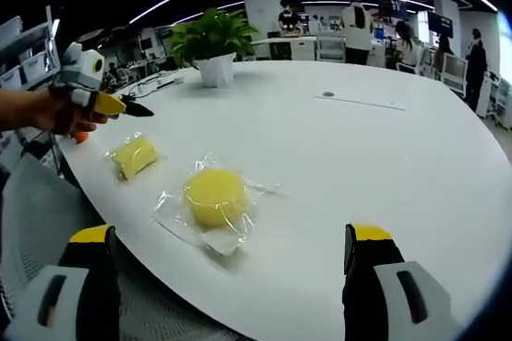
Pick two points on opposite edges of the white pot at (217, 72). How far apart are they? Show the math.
Real size ≈ 13.4 cm
Opposite edges: (202, 75), (234, 69)
Size in pixels = √((234 - 202)² + (75 - 69)²) = 33 px
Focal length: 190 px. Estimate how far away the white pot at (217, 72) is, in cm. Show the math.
Distance = focal length × real size / size in pixels = 190 × 13.4 / 33 = 77.2 cm
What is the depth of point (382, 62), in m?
2.108
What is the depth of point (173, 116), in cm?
60.1
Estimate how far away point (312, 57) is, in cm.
269.8
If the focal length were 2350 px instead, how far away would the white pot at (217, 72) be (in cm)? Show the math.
Distance = focal length × real size / size in pixels = 2350 × 13.4 / 33 = 954.2 cm
